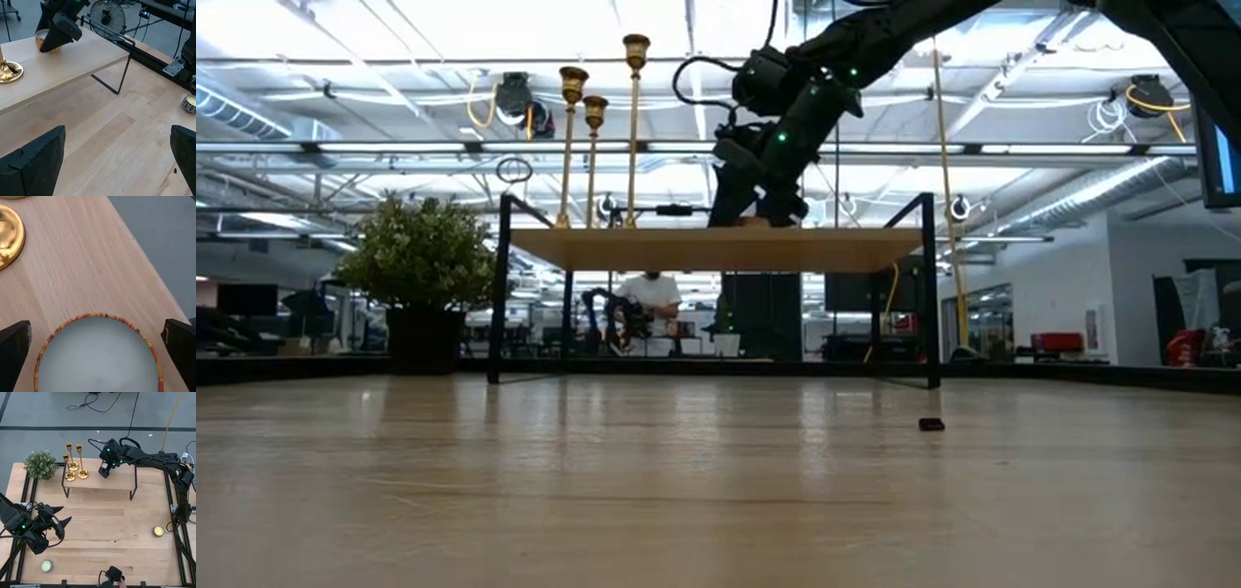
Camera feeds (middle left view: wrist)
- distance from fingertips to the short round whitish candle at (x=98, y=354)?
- I'd put it at 26 mm.
